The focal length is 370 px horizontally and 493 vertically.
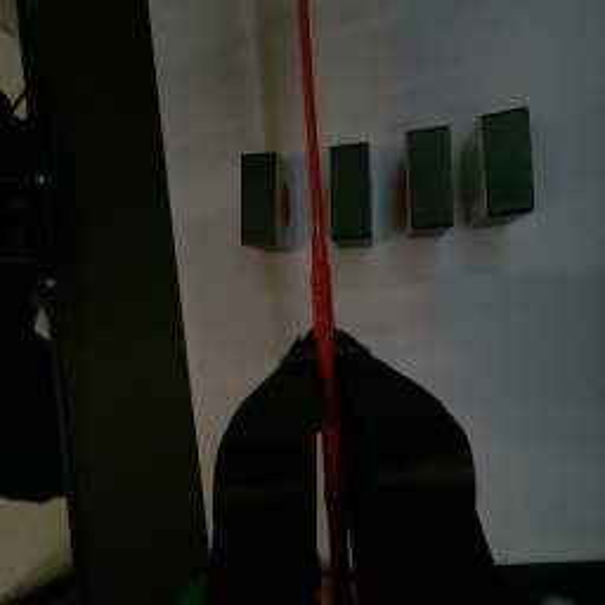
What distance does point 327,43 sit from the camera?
23.6 cm

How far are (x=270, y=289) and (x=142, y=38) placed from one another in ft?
0.553

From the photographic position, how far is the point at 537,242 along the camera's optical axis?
20.9 cm

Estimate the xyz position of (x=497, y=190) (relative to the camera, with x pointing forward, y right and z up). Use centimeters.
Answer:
(18.1, 9.5, 4.2)

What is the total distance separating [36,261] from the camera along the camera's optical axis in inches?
10.79

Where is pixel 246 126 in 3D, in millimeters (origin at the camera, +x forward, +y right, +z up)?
(248, -39, 89)

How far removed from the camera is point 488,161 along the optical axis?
0.182 meters

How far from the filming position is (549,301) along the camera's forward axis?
208mm

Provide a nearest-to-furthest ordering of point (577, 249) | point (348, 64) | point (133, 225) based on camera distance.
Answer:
point (577, 249) → point (348, 64) → point (133, 225)

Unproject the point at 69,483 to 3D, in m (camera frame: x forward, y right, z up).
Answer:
(0.271, -0.174, -0.100)

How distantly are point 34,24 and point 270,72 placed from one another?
0.660 ft

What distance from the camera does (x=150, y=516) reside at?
26.5cm

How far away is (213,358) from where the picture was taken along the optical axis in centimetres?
25.4

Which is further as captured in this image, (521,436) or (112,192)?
(112,192)

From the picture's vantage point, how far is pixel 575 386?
205 mm

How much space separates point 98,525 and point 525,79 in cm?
36.4

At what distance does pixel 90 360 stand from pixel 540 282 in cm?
30.5

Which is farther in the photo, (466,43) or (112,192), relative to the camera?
(112,192)

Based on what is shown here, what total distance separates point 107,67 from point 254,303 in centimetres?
17.6

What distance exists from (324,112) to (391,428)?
0.194m

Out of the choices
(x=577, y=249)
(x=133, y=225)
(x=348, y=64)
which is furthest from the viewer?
(x=133, y=225)

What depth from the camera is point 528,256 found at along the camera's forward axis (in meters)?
0.211

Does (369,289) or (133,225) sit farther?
(133,225)
